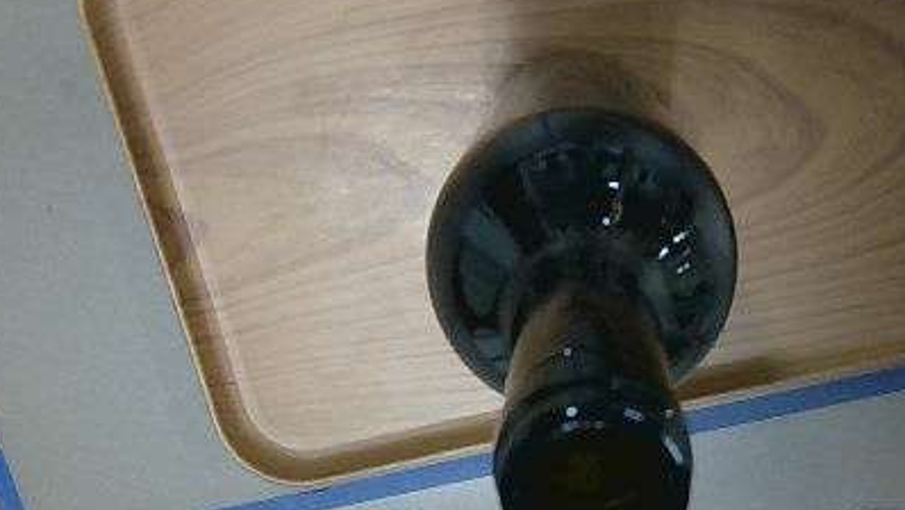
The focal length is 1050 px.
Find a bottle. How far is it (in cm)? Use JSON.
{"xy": [583, 244], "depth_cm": 22.2}
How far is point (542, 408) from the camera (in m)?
0.169
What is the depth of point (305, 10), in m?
0.379
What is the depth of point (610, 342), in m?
0.183
